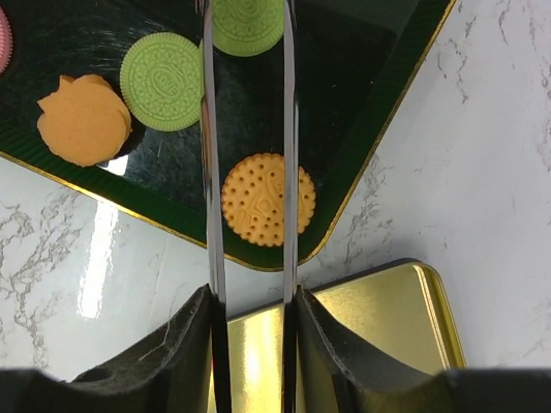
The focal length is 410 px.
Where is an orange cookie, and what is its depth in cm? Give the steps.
Position in the image: (85, 125)
Edge pixels: (52, 93), (118, 151)
Size in pixels = sqrt((118 - 52)^2 + (151 - 93)^2) = 88 px
True size: about 3.9 cm
Depth = focal length * true size / size in pixels = 410 * 3.9 / 88 = 18.2 cm
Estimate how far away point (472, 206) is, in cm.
22.2
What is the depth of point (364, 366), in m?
0.078
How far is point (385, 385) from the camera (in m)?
0.064
